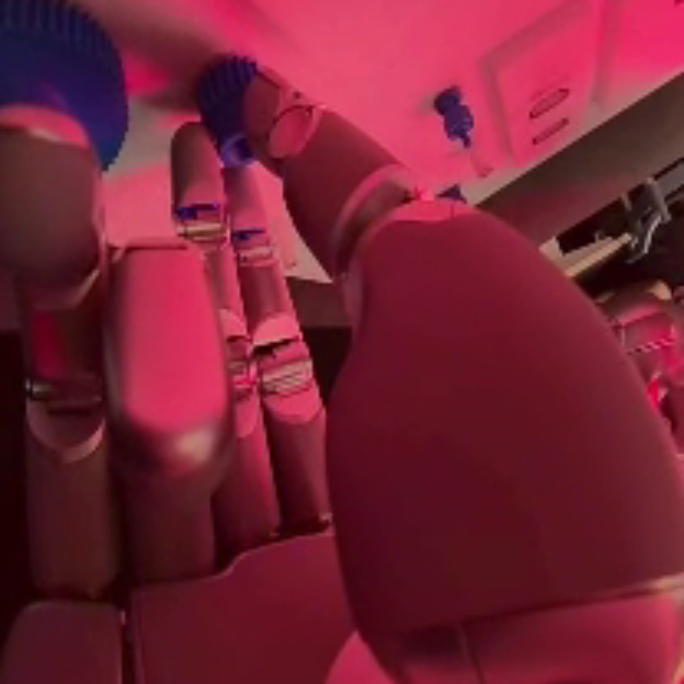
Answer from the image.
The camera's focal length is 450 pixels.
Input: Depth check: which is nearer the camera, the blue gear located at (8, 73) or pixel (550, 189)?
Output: the blue gear located at (8, 73)
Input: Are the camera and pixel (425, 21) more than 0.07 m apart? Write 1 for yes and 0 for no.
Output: 1
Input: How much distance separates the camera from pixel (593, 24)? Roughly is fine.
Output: 16 cm
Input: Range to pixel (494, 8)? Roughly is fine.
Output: 13 cm
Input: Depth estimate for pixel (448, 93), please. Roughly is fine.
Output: 17 cm
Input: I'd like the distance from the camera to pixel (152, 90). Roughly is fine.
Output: 11 cm
